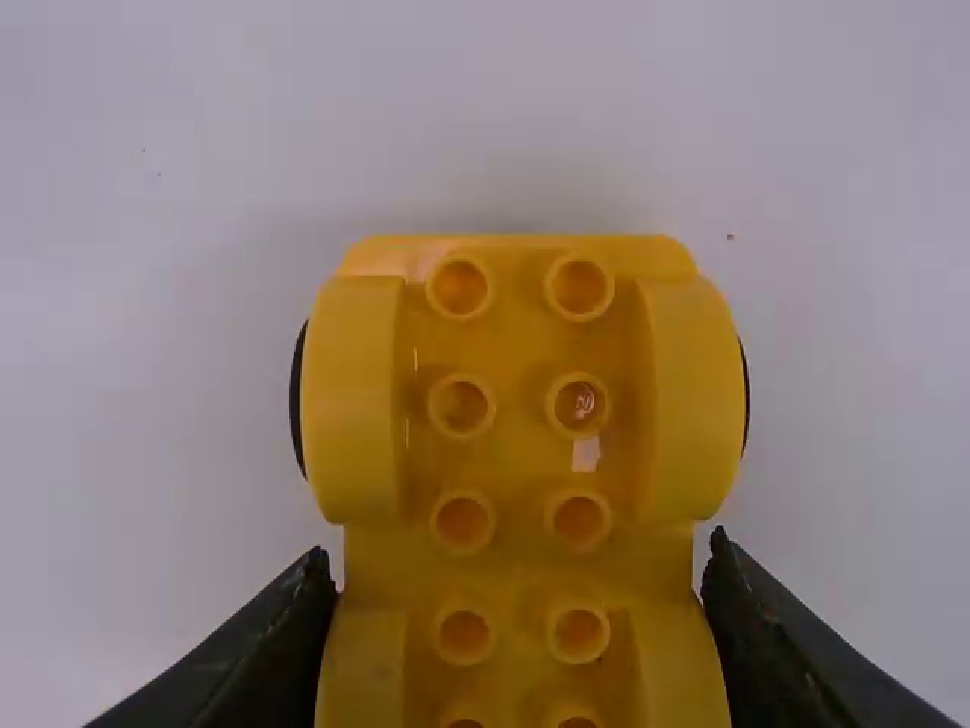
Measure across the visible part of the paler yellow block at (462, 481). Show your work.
Actual size: about 5.2 cm
Endpoints: (309, 481), (731, 481)
Size in pixels = 731 - 309 = 422 px
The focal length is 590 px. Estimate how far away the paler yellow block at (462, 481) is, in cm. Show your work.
Distance from the camera = focal length * actual size / size in pixels = 590 * 5.2 / 422 = 7.3 cm
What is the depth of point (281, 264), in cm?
11.9
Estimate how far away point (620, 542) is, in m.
0.079
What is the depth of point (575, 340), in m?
0.077
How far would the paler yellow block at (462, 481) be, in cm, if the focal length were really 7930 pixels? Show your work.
Distance from the camera = focal length * actual size / size in pixels = 7930 * 5.2 / 422 = 97.7 cm
